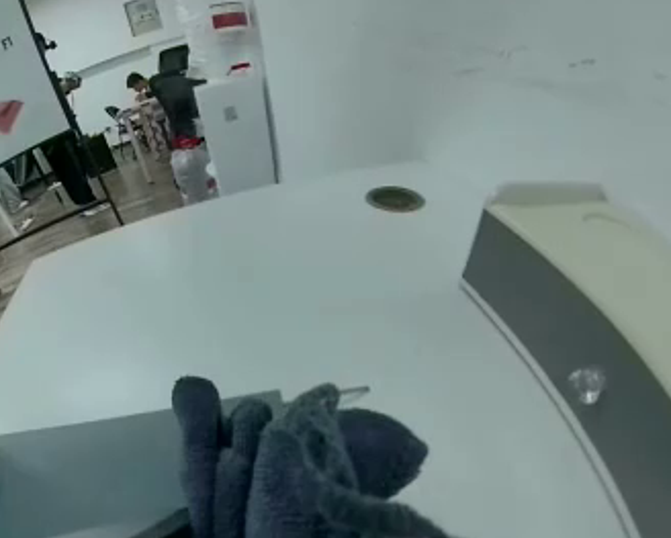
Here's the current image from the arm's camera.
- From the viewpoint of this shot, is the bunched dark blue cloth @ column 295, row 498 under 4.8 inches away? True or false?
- True.
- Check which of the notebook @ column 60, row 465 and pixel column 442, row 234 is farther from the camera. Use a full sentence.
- For the notebook @ column 60, row 465 versus pixel column 442, row 234, the deeper object is pixel column 442, row 234.
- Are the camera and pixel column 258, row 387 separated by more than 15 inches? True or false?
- False.
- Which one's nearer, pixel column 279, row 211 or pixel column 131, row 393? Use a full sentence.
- Of pixel column 279, row 211 and pixel column 131, row 393, the shallower in depth is pixel column 131, row 393.
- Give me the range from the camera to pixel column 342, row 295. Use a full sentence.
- The estimated depth of pixel column 342, row 295 from the camera is 9.6 inches.
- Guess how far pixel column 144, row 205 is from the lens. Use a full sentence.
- The estimated depth of pixel column 144, row 205 from the camera is 86.8 inches.
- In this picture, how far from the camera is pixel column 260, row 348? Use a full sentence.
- Pixel column 260, row 348 is at a depth of 7.8 inches.
